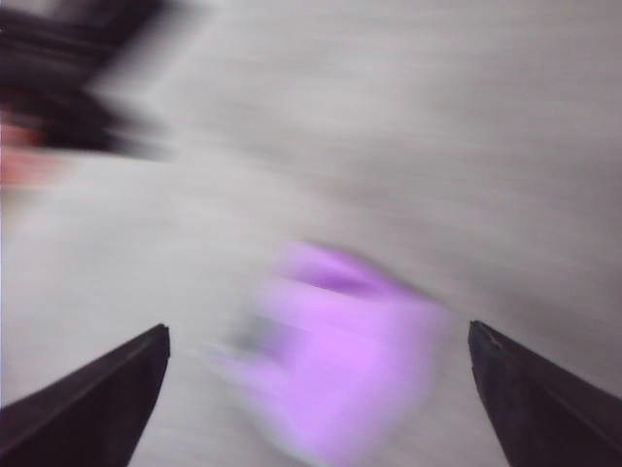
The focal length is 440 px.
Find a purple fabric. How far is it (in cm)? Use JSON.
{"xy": [344, 360], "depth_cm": 30.9}
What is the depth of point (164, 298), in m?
0.42
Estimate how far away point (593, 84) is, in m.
0.33
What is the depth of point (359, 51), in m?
0.46
